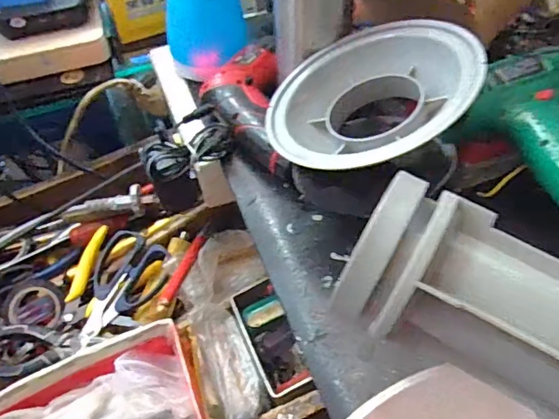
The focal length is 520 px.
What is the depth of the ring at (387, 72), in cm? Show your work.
Opposite edges: (269, 144), (483, 46)
Actual size ≈ 17.5 cm
Size in the image = sqrt((483 - 269)^2 + (144 - 46)^2) = 235 px
Depth = focal length * actual size / size in the image = 520 * 17.5 / 235 = 38.7 cm
